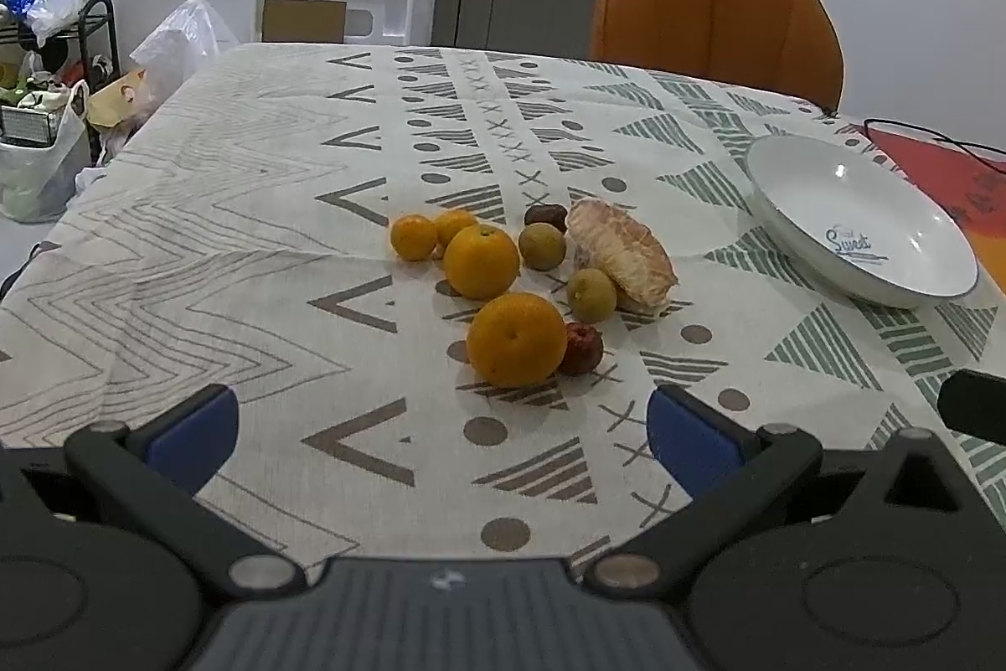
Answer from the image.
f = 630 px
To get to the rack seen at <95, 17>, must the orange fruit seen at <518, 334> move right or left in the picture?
Left.
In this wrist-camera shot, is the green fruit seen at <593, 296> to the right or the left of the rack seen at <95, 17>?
Right.
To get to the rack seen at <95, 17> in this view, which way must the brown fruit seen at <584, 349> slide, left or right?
Left.
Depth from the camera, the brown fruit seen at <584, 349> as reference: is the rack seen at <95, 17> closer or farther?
Farther.
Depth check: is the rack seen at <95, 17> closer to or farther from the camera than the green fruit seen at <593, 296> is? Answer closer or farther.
Farther.
